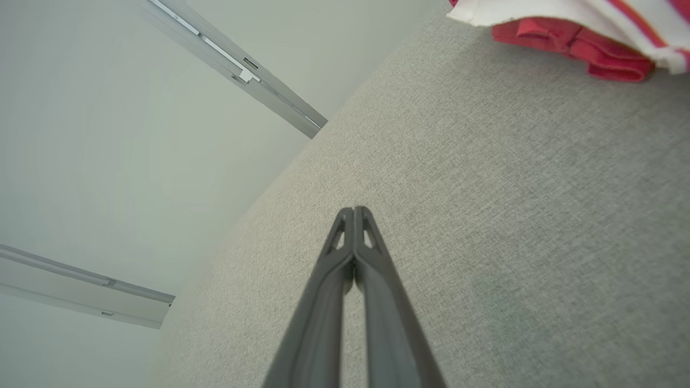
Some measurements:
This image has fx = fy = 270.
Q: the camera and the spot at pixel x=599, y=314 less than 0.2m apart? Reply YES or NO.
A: YES
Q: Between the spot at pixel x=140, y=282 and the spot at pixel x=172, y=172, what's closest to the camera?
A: the spot at pixel x=172, y=172
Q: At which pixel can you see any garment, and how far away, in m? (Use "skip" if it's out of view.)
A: x=588, y=33, 0.129m
